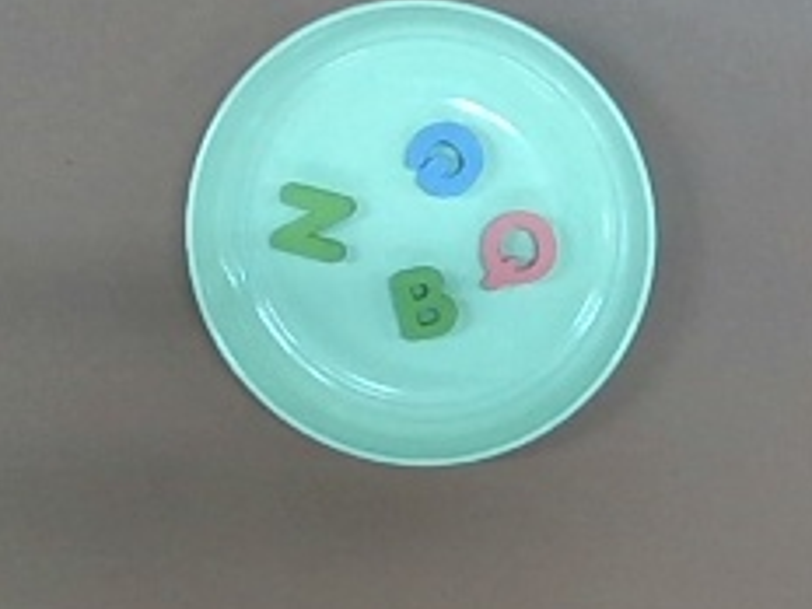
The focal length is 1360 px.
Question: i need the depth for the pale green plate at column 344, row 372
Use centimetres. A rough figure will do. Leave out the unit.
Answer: 60

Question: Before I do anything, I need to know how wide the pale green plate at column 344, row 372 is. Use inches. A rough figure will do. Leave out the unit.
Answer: 8

